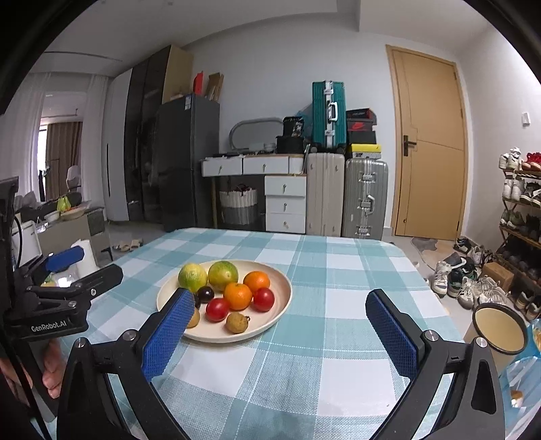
Q: what move in the camera's directions, left/right, up/down and forward/back, gets the red tomato at 263,297 to where the plate at 205,332 is?
A. right 7.0 centimetres / down 3.9 centimetres / back 3.9 centimetres
B. right 7.0 centimetres / up 3.9 centimetres / back 3.9 centimetres
C. left 7.0 centimetres / down 3.9 centimetres / back 3.9 centimetres
D. left 7.0 centimetres / up 3.9 centimetres / back 3.9 centimetres
A: C. left 7.0 centimetres / down 3.9 centimetres / back 3.9 centimetres
Q: Check this for me: is the red tomato at 263,297 narrower than 1 centimetre?
A. Yes
B. No
A: B. No
